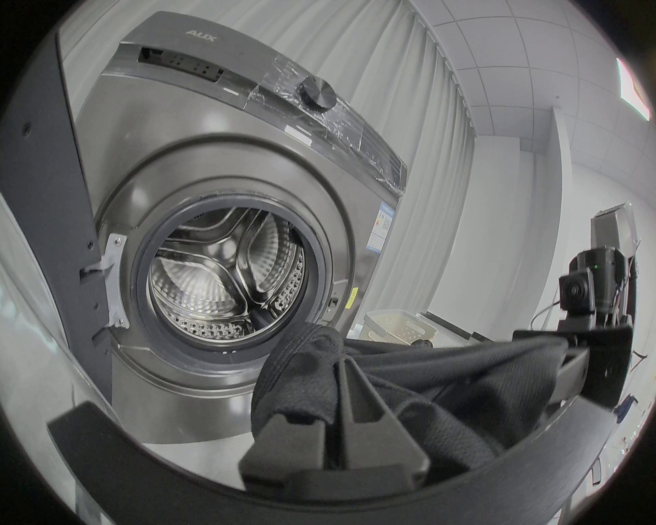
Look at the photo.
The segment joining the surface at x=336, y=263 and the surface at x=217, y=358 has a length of 0.31 m.
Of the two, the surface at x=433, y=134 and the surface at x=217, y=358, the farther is the surface at x=433, y=134.
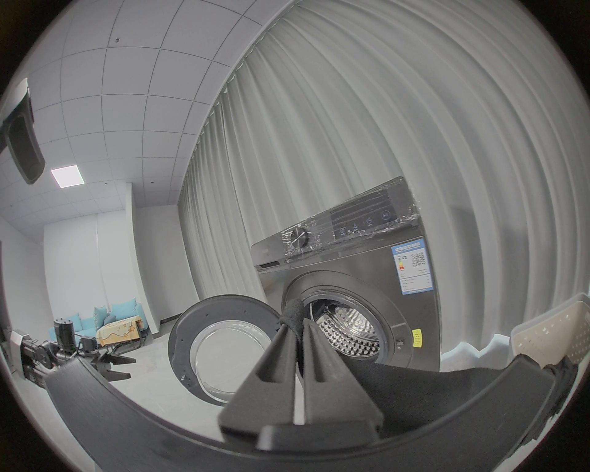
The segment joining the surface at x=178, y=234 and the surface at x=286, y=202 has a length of 4.03 m.
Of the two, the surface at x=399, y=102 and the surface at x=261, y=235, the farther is the surface at x=261, y=235.
